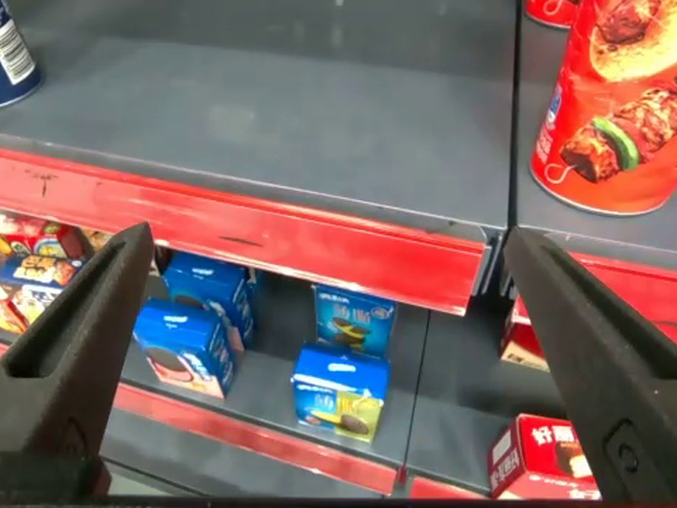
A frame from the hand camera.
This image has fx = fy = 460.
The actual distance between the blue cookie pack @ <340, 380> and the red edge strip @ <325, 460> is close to 16.9 cm.
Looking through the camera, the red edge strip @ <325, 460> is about 59.9 cm away.
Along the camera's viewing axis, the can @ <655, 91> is 18.4 cm out.
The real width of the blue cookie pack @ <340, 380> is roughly 9.9 cm.
